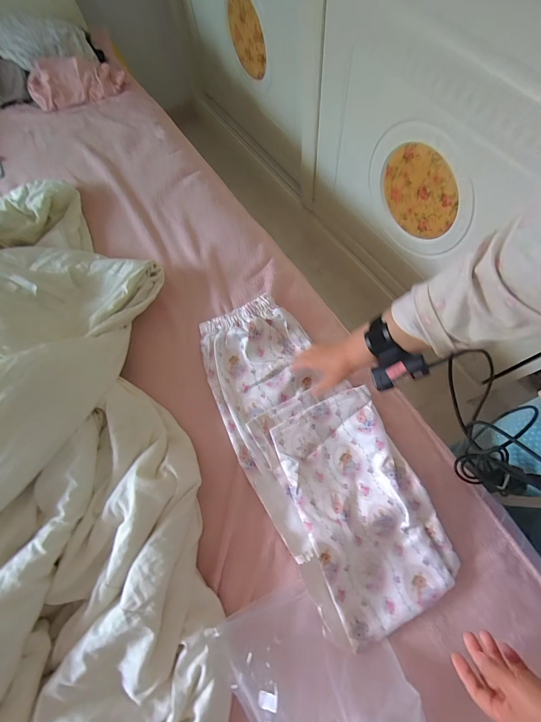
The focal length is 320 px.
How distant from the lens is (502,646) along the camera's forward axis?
0.390 meters

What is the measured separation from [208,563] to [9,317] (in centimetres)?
54.6

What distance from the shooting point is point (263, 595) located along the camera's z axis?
1.637 feet

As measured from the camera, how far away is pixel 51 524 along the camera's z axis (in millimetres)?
478

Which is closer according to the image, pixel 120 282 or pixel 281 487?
pixel 281 487

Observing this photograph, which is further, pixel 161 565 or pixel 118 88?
pixel 118 88

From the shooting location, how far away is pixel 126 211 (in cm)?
79.3

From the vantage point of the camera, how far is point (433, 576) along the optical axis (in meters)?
0.502

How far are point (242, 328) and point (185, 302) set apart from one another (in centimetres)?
16.8

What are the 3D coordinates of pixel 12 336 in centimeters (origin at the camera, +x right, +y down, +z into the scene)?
(-43.8, -4.2, 54.5)

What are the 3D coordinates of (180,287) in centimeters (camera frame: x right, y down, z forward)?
(-20.1, -16.4, 71.7)

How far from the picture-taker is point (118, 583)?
0.468 meters

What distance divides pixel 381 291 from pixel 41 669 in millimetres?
1286

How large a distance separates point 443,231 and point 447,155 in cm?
16.2

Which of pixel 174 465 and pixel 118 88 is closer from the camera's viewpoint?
pixel 174 465

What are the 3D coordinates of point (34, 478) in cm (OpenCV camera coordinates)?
(-36.9, 18.4, 50.2)

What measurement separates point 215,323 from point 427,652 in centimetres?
64.9

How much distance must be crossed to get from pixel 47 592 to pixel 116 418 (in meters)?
0.256

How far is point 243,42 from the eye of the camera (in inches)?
43.93

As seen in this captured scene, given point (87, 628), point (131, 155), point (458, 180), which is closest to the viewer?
point (87, 628)

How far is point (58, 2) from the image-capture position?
3.313 feet

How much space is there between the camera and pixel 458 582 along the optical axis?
51.1 cm

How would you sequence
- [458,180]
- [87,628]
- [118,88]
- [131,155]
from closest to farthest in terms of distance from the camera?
[87,628], [458,180], [131,155], [118,88]
